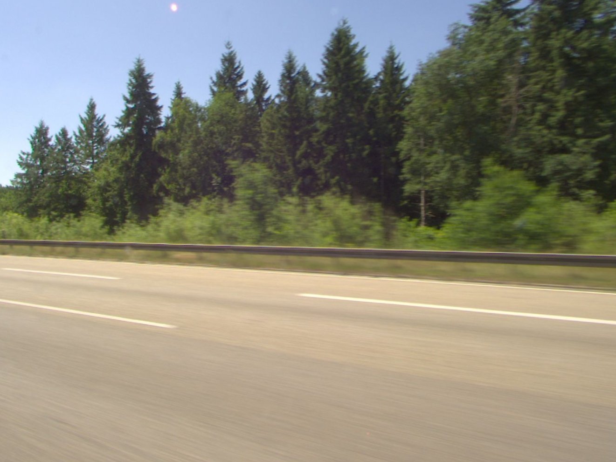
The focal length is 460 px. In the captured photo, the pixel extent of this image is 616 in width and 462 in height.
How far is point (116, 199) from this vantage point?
208ft

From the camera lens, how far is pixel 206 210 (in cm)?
2543

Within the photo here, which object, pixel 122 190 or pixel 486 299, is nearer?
pixel 486 299

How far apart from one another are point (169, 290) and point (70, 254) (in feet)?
44.0

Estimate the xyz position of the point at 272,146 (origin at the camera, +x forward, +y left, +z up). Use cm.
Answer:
(5156, 410, 927)

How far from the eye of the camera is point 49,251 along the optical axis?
22244 millimetres

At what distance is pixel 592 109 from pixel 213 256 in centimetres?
3309

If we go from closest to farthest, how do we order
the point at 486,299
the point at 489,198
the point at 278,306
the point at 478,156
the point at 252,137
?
1. the point at 278,306
2. the point at 486,299
3. the point at 489,198
4. the point at 478,156
5. the point at 252,137

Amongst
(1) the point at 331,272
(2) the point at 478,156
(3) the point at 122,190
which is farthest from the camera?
(3) the point at 122,190

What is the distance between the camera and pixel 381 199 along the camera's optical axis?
4984 centimetres

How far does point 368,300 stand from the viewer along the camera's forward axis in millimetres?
9590

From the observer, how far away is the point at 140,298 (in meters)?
9.41

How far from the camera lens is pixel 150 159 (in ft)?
209

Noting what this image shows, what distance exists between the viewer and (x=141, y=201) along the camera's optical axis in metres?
62.6

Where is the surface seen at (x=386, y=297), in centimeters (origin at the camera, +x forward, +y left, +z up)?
(1010, -168, -137)

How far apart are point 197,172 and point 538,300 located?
5303 cm

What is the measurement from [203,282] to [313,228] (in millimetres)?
11583

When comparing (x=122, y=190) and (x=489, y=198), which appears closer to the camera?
(x=489, y=198)

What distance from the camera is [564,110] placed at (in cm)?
3598

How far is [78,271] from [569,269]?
48.7ft

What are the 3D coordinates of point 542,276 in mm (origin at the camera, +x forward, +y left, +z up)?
(12675, -6135, -1154)

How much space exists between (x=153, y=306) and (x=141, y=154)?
193 feet
